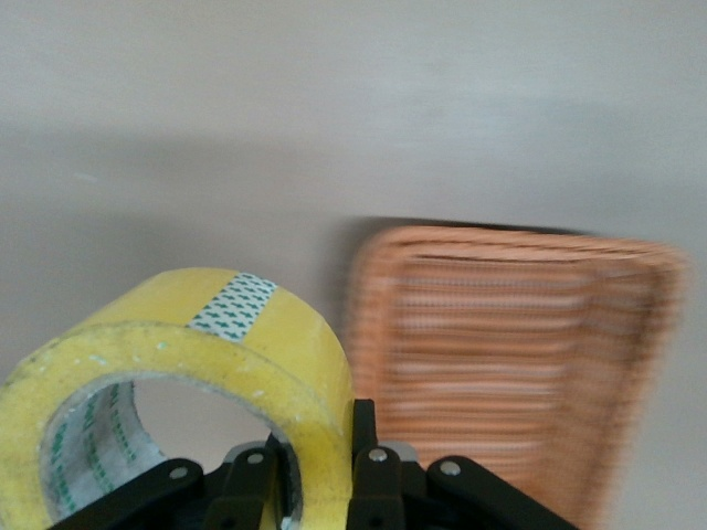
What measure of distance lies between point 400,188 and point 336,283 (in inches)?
3.59

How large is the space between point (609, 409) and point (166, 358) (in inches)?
15.03

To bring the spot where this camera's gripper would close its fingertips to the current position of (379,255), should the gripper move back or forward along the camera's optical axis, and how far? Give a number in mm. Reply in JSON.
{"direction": "forward", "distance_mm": 127}

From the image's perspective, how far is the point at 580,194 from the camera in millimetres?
347

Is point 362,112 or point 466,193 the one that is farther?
point 466,193

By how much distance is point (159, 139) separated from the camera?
30.4 cm

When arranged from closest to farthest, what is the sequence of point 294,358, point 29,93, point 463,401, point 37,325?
1. point 294,358
2. point 29,93
3. point 37,325
4. point 463,401

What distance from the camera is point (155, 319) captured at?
0.346 feet

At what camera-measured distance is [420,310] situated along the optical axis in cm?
35.9

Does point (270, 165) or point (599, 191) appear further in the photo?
point (599, 191)

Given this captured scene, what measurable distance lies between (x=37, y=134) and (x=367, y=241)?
0.25 metres

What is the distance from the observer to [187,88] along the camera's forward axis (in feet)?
0.97

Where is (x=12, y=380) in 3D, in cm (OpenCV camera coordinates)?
(-8.7, 2.9, 10.8)

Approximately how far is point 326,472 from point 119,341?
6.4 centimetres

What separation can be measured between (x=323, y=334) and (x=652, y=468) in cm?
48.3

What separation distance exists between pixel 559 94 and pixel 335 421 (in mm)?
312

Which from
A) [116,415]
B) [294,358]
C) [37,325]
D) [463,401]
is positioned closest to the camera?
[294,358]

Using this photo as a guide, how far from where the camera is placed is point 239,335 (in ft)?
0.36

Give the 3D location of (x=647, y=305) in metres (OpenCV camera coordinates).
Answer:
(0.228, 0.030, 0.330)

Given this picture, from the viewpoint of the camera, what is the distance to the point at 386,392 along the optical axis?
1.252 ft

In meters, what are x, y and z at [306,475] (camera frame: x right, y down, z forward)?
(-0.014, 0.058, 0.118)

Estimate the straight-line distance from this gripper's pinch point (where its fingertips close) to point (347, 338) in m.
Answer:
0.20

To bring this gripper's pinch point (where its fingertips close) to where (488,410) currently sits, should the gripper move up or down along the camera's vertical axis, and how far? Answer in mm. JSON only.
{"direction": "down", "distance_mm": 75}

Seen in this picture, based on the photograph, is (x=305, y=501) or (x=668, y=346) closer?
(x=305, y=501)

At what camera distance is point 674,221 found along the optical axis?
36.3cm

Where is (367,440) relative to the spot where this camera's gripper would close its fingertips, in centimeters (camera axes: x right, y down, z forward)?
(1.4, -0.7, -3.5)

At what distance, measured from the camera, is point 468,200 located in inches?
13.35
